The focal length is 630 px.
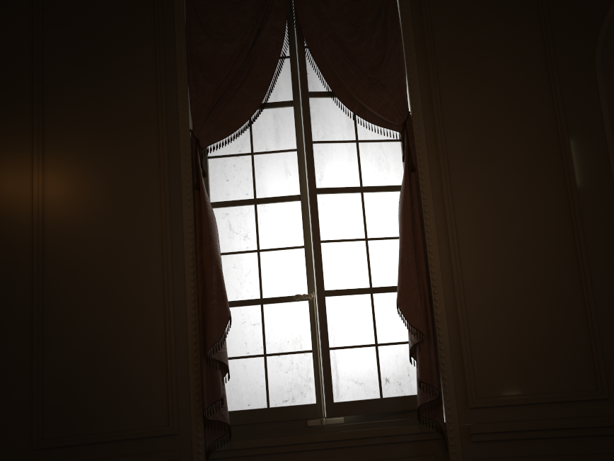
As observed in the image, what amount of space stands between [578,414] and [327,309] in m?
1.45

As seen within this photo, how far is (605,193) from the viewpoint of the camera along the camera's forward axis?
3173 mm

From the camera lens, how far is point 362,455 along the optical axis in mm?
3520

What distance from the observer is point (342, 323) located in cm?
361

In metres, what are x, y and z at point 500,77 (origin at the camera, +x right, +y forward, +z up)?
(1.10, 3.55, 0.87)

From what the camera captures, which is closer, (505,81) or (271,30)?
(505,81)

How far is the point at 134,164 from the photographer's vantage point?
12.0 ft

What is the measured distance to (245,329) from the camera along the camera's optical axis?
3.74m

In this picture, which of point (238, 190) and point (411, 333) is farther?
point (238, 190)

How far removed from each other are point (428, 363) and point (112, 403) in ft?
5.51

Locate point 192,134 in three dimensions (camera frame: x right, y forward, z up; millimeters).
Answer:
(-670, 3759, 557)

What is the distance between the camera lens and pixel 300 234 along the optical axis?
12.6ft

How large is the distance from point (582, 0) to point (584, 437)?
2.33 m

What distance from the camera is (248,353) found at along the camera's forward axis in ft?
12.1

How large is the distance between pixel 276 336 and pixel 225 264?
0.54 metres

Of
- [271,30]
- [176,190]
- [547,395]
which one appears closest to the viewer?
[547,395]

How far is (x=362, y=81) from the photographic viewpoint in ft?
12.5

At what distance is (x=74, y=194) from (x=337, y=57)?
171 centimetres

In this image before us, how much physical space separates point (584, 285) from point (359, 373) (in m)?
1.31

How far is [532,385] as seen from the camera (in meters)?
3.17

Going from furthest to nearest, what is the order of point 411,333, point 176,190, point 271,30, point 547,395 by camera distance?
point 271,30
point 176,190
point 411,333
point 547,395

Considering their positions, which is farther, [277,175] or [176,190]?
[277,175]

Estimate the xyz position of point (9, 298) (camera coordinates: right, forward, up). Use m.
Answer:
(-1.51, 3.28, -0.35)
